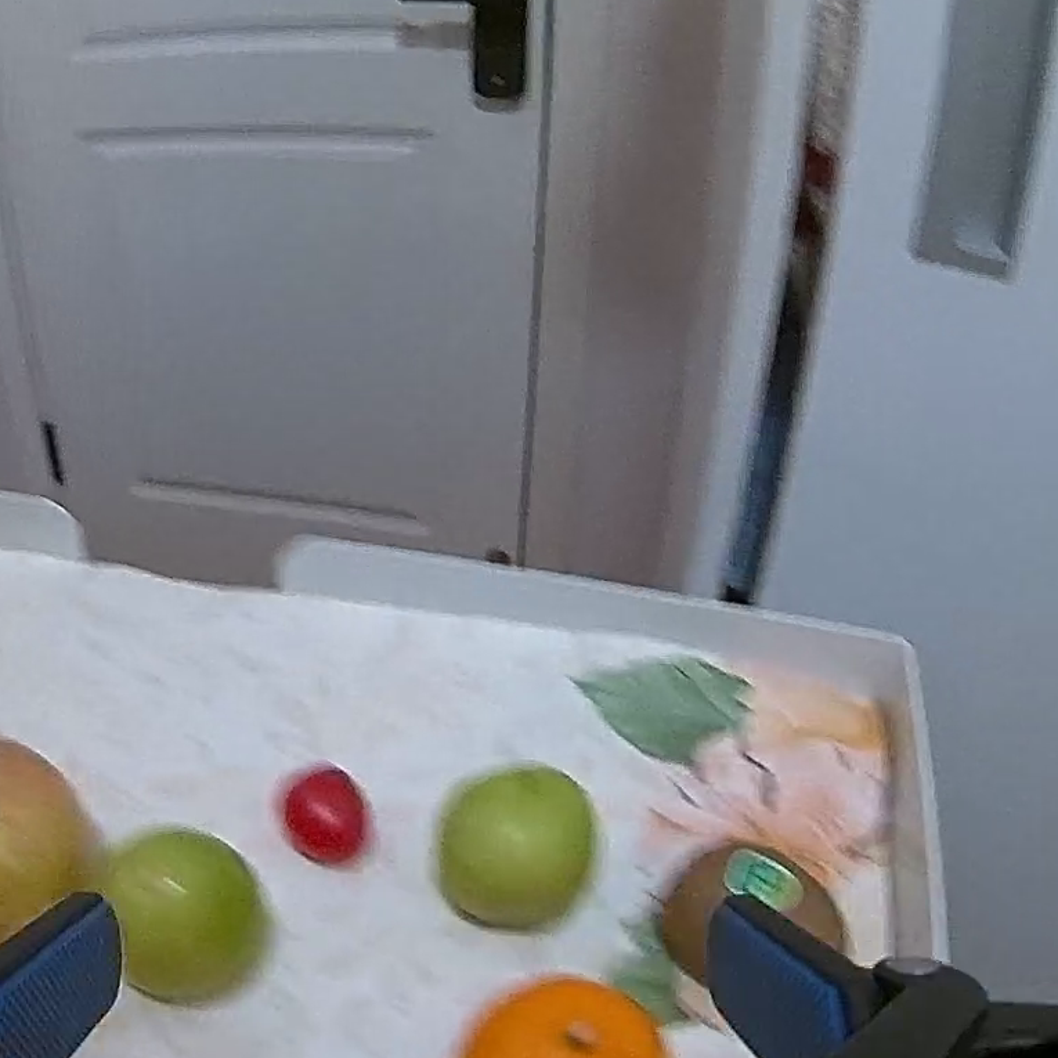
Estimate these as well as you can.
To stack the green fruit located at (520, 827) on top of the red fruit located at (328, 820), which way across the picture must the green fruit located at (520, 827) be moved, right or left?

left

In the camera view, does sliding the green fruit located at (520, 827) toward the red fruit located at (328, 820) mean moving it left or right?

left

